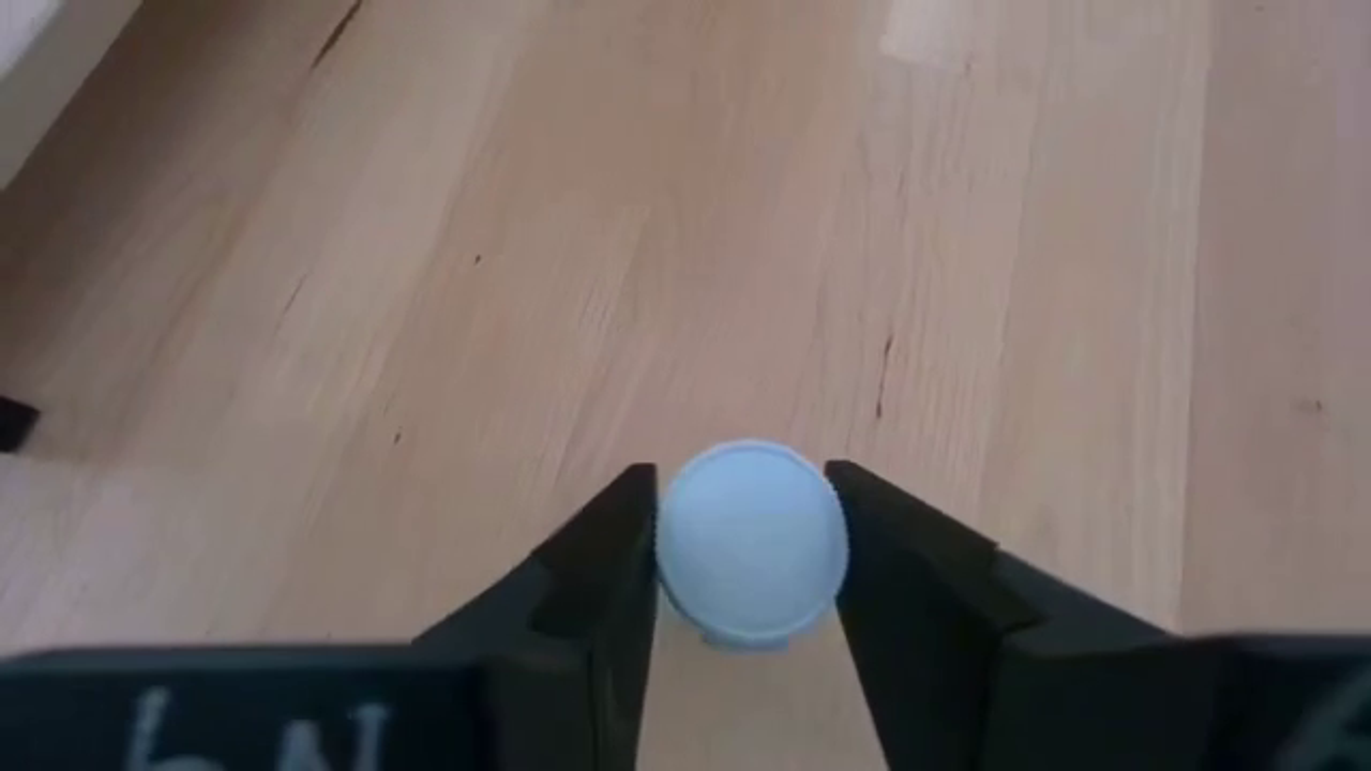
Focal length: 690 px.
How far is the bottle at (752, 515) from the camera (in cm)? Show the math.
Actual span ~ 2.7 cm
Opposite edges: (752, 440), (752, 649)
Apparent span = 649 - 440 = 209 px
Distance = focal length * actual span / apparent span = 690 * 2.7 / 209 = 8.9 cm
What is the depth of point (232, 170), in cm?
17.4
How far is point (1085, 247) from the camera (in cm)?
17.8
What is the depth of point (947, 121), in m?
0.189
